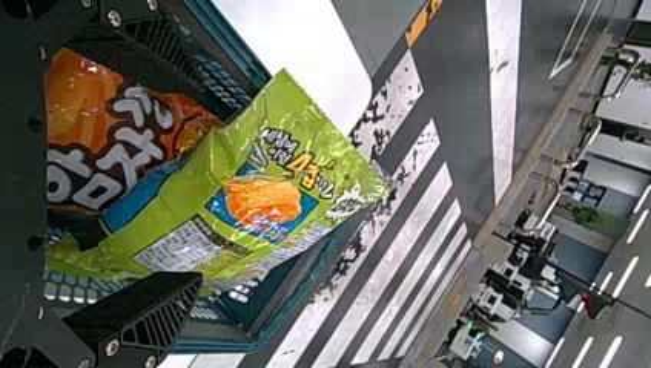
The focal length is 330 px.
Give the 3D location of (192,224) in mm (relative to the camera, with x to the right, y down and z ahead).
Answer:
(-91, 29, 228)

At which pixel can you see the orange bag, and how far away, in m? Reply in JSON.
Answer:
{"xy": [108, 131], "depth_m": 0.236}

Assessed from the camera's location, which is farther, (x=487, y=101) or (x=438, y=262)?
(x=438, y=262)

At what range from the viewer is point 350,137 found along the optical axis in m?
1.86

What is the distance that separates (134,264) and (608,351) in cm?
876.0

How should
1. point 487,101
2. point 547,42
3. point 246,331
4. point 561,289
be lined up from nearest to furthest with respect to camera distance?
point 246,331, point 487,101, point 547,42, point 561,289

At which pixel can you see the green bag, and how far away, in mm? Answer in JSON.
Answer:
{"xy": [261, 207], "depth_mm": 231}

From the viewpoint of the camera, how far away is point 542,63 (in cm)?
409.1

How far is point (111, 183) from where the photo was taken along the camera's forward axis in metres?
0.25

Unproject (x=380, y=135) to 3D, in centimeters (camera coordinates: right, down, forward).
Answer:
(33.6, -29.0, 206.6)

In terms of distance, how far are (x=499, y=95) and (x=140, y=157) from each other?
378.7cm

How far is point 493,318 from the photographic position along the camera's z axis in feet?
28.33

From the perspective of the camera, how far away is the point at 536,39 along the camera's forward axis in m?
3.50

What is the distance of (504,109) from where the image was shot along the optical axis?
371.5 centimetres

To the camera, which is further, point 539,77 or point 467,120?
point 539,77

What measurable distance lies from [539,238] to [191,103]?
8.78m

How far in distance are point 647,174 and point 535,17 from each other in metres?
11.44

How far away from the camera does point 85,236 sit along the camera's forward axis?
0.24 meters

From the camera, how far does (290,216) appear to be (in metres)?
0.25
